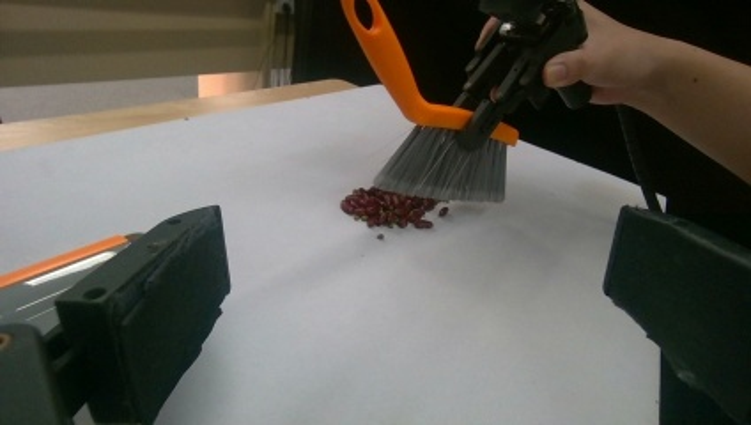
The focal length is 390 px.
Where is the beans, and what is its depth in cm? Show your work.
Location: (385, 208)
Edge pixels: (340, 202), (424, 216)
Size in the image = √((424 - 340)² + (216 - 202)²) = 85 px
True size ≈ 7.9 cm
Distance from the camera = focal length × true size / size in the image = 390 × 7.9 / 85 = 36.2 cm
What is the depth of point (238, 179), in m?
0.355
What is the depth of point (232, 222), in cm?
30.0
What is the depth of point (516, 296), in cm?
29.4
